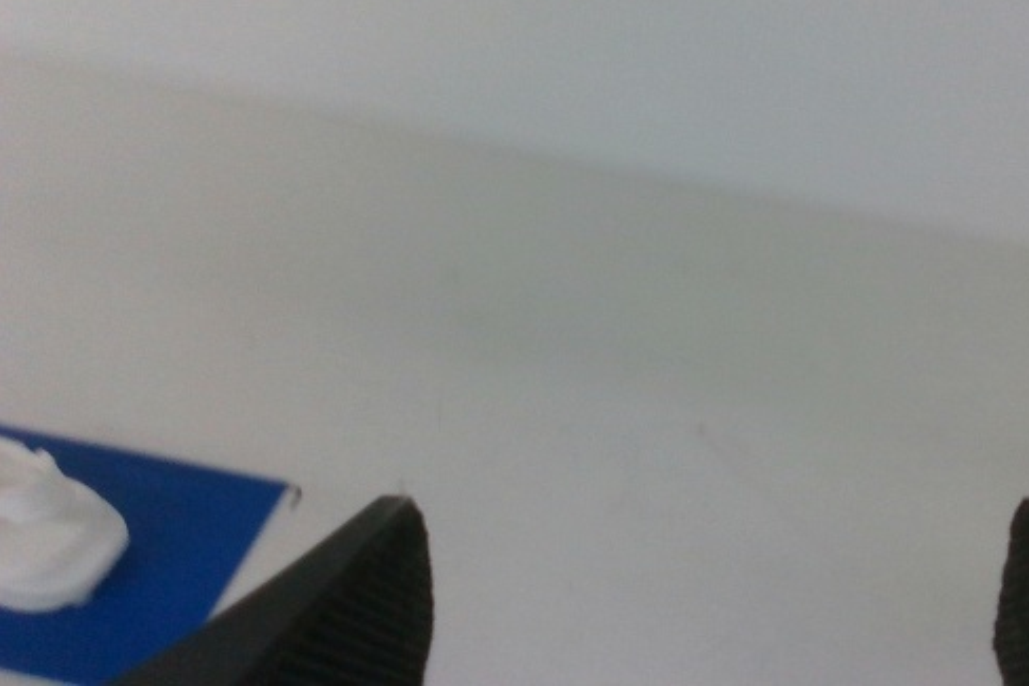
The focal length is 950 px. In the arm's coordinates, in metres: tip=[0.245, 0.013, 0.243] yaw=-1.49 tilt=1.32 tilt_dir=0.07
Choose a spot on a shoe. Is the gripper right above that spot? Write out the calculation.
Shoe: pixel (43, 528)
Where the gripper would land: below the picture
Offset right in the picture ~ -0.229 m
Offset up in the picture ~ 0.164 m
Picture right, in the arm's axes = (cos(yaw), sin(yaw)) = (cos(-1.49), sin(-1.49)) = (0.081, -0.997)
Picture up, in the arm's axes = (-sin(yaw), cos(yaw)) = (0.997, 0.081)
Move = offset right * picture right + offset up * picture up = -0.229 * (0.081, -0.997) + 0.164 * (0.997, 0.081) = (0.145, 0.242) m
Target = tip + move = (0.245, 0.013) + (0.145, 0.242) = (0.390, 0.255) m
Distance to move = sqrt(0.145**2 + 0.242**2) = 0.282 m
Lined up (within 0.02 m)? 0.282 >= 0.02, so no
